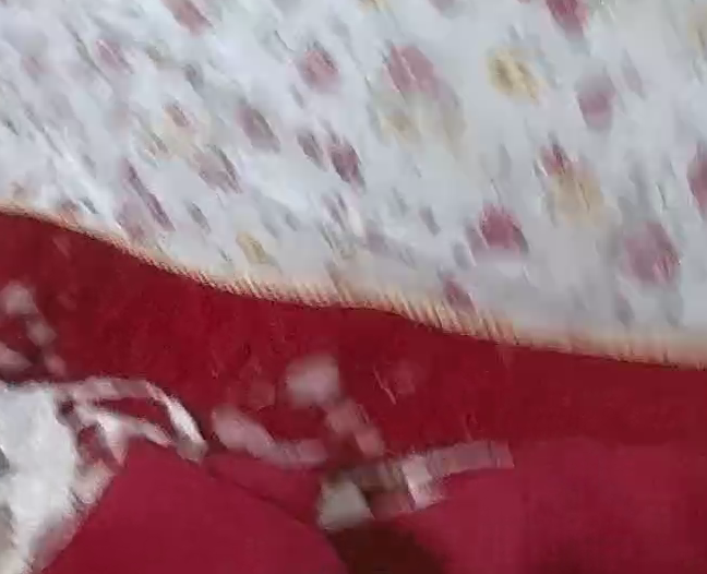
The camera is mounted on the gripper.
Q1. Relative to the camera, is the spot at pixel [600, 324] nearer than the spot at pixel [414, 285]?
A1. Yes

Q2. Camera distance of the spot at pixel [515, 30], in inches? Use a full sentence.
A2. The spot at pixel [515, 30] appears at a camera distance of 11.9in.

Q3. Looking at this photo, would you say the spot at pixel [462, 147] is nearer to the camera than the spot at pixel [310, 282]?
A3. Yes

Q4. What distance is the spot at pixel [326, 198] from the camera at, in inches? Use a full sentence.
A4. The spot at pixel [326, 198] lies at roughly 15.1in from the camera.

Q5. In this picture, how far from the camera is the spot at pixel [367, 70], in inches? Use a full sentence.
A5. The distance between the camera and the spot at pixel [367, 70] comes out to 14.0in.

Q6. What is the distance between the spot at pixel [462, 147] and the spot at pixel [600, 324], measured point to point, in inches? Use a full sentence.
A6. The spot at pixel [462, 147] and the spot at pixel [600, 324] are 4.3in apart.

